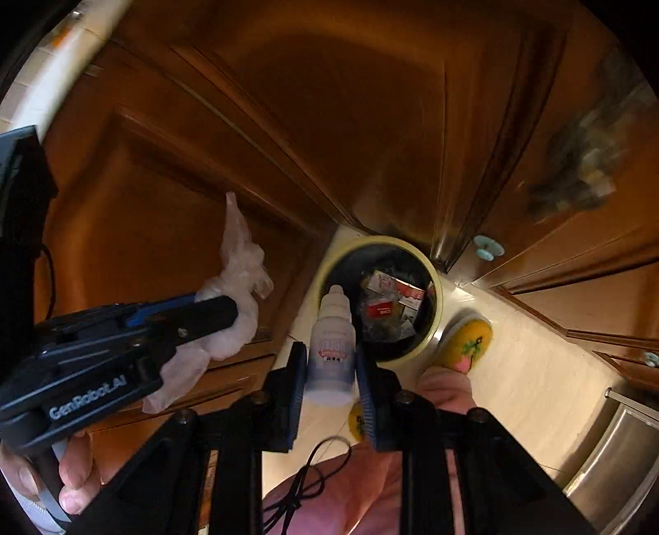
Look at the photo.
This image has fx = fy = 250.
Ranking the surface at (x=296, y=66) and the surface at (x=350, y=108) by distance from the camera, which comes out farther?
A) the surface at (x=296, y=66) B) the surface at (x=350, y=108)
B
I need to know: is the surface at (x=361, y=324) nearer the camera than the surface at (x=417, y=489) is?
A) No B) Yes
A
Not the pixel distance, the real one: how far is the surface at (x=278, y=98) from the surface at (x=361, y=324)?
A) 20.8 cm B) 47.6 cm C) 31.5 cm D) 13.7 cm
B
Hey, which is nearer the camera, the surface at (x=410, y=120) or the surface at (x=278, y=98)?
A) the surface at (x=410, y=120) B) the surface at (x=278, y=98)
A
